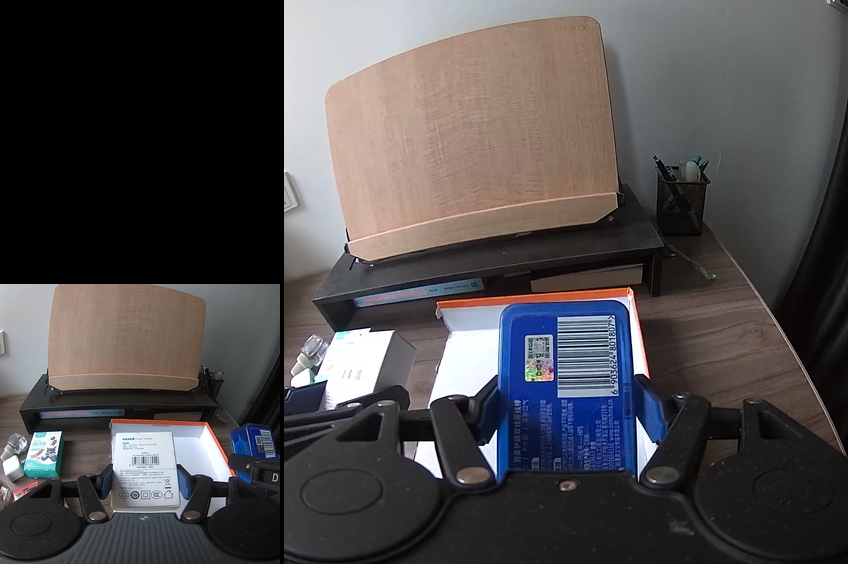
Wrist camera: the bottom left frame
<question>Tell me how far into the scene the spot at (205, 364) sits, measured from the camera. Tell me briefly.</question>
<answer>Depth: 0.555 m.</answer>
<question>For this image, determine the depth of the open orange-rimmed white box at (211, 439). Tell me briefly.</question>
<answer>I'd estimate 0.348 m.</answer>
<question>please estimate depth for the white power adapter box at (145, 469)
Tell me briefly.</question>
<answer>Maybe 0.135 m.</answer>
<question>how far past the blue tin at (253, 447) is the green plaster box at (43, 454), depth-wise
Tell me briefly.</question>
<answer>Close to 0.126 m.</answer>
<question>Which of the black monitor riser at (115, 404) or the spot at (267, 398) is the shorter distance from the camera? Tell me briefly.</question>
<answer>The black monitor riser at (115, 404) is the nearer one.</answer>
